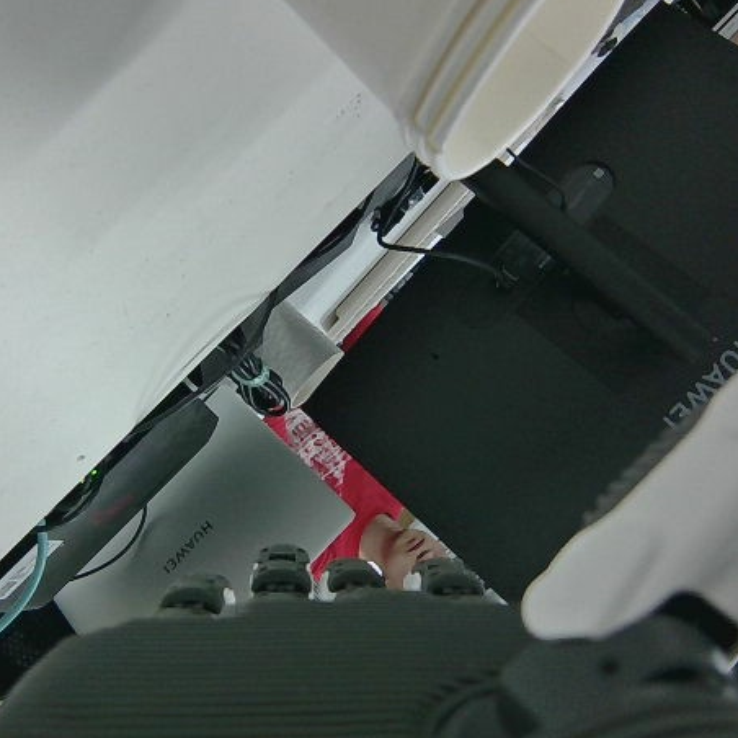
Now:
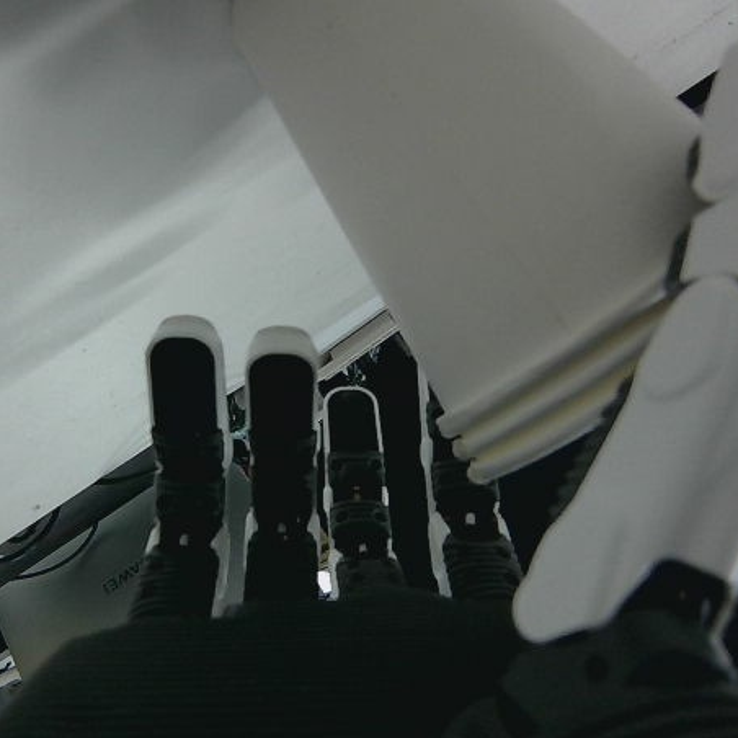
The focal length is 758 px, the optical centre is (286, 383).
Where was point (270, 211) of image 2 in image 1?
[231, 91]
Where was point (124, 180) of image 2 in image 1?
[94, 44]
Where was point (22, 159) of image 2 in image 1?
[3, 15]
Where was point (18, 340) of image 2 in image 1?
[32, 233]
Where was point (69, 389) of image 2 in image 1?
[86, 301]
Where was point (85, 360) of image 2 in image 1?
[95, 265]
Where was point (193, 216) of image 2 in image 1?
[162, 91]
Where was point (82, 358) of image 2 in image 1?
[92, 262]
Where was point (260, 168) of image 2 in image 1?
[212, 38]
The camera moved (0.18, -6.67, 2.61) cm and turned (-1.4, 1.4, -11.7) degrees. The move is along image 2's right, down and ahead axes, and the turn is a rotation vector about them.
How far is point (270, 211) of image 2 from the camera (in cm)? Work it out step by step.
In image 1: (231, 91)
Lens distortion: small
Corrected for the turn = (231, 91) rotated by (1.4, -1.4, 11.7) degrees = (275, 62)
Shift in y = 62 − 211 = -149 px
Pixels from centre = 62 − 383 = -321 px
Depth = (focal length × move down − pixels from centre × move ahead) / shift = (758 × (-6.67) − (-321) × 2.61) / (-149) = (-5055.86 − (-837.81)) / (-149) = -4218.05 / (-149) = 28.3 cm
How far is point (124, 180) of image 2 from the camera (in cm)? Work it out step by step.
In image 1: (94, 44)
Lens distortion: small
Corrected for the turn = (94, 44) rotated by (1.4, -1.4, 11.7) degrees = (148, -15)
Shift in y = -15 − 180 = -195 px
Pixels from centre = -15 − 383 = -398 px
Depth = (focal length × move down − pixels from centre × move ahead) / shift = (758 × (-6.67) − (-398) × 2.61) / (-195) = (-5055.86 − (-1038.78)) / (-195) = -4017.08 / (-195) = 20.6 cm
